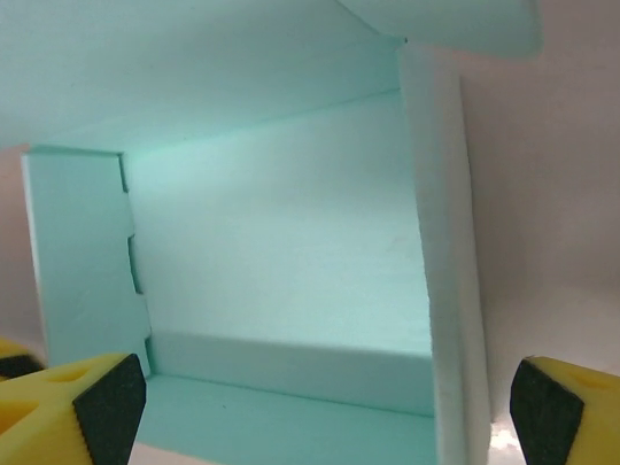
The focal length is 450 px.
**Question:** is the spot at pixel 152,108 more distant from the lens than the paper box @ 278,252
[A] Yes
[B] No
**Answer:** [B] No

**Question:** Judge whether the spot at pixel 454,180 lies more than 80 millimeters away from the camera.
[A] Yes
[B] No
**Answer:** [A] Yes

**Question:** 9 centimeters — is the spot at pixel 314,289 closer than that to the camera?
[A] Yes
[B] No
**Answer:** [B] No

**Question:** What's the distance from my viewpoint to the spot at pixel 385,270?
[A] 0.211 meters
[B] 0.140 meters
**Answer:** [B] 0.140 meters

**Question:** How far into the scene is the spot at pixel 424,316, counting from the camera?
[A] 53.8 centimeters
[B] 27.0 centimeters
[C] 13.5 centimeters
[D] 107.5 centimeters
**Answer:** [C] 13.5 centimeters

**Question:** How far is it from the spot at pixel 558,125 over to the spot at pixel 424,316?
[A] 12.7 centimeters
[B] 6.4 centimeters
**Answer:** [B] 6.4 centimeters

